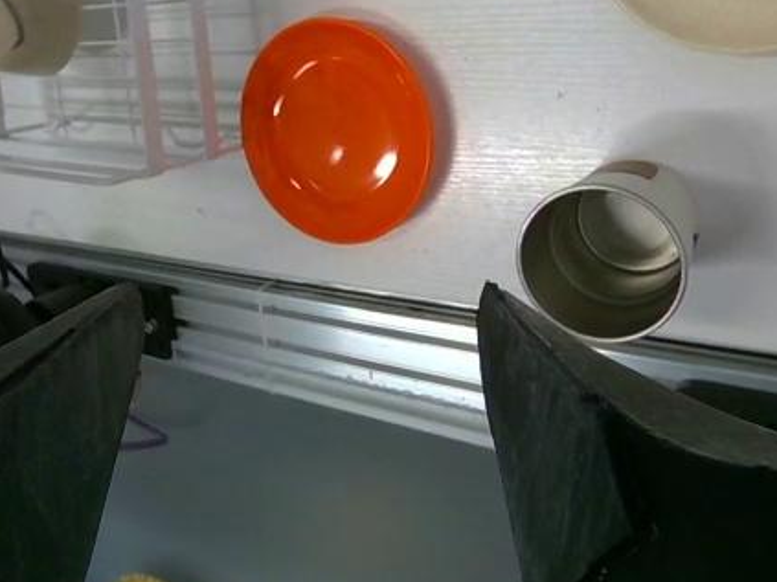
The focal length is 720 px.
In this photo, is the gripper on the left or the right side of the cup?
left
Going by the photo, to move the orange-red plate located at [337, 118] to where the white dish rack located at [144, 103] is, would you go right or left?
left
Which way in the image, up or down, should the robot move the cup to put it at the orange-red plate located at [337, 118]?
up
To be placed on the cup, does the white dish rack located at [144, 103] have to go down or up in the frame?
down
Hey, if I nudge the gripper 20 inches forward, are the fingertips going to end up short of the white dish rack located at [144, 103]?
no
